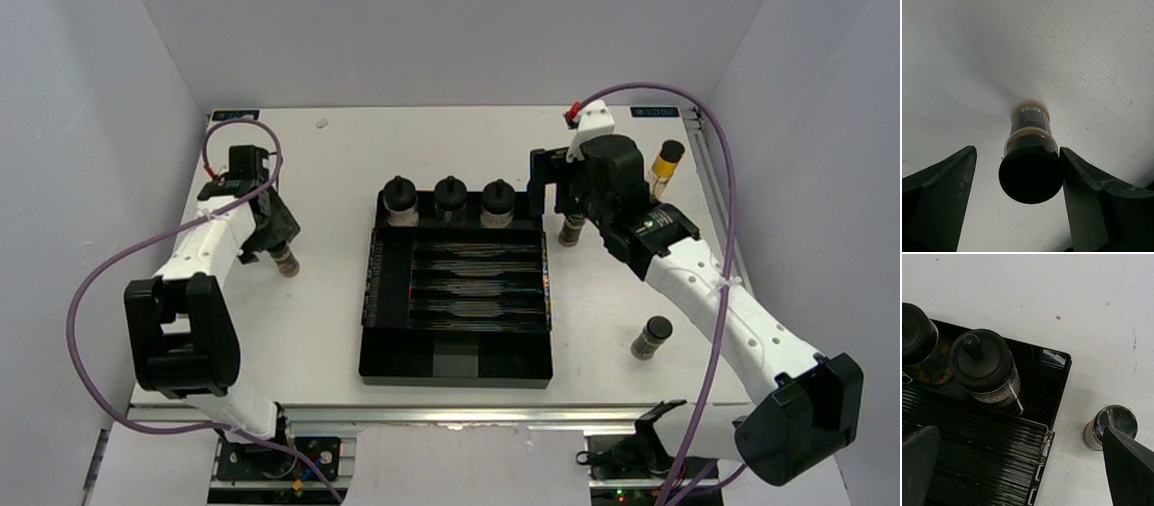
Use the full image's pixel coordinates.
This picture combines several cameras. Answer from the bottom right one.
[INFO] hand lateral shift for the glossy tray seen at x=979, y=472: 6.1 centimeters to the left
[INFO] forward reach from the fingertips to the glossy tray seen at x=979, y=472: 8.3 centimeters
